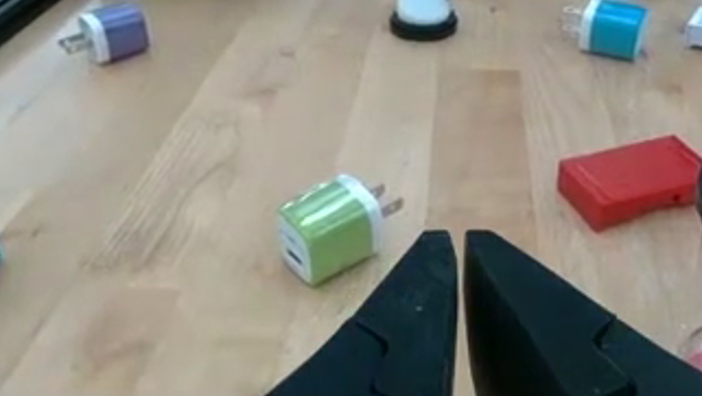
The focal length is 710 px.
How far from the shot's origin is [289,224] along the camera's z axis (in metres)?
0.27

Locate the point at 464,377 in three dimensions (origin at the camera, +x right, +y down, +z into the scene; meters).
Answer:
(0.039, 0.060, 0.246)

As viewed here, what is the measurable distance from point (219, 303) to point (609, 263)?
6.11 inches

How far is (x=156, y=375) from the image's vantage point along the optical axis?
25.6 cm

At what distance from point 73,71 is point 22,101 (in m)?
0.04

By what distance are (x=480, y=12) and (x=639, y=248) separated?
25.2cm

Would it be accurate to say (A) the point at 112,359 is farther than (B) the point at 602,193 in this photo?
No

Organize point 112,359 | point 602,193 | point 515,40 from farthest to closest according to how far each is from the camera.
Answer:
point 515,40, point 602,193, point 112,359

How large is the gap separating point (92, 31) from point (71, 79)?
1.28 inches

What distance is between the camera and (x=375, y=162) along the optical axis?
351mm

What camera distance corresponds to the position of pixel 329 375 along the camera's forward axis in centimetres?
6.5

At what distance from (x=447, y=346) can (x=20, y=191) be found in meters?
0.32

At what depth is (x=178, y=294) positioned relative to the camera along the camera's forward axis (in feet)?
0.94

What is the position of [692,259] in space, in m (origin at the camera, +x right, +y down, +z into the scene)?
(0.139, 0.025, 0.284)

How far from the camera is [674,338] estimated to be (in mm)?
252

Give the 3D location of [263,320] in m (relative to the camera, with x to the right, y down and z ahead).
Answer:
(-0.032, 0.045, 0.273)

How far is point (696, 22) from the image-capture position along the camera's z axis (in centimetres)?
42.0

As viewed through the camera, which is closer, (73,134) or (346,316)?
(346,316)

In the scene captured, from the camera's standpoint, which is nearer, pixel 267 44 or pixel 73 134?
pixel 73 134

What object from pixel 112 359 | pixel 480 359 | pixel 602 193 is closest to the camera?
pixel 480 359

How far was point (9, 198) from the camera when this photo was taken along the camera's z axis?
34.6cm

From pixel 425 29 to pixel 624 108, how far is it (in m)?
0.14

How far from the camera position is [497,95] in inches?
15.56
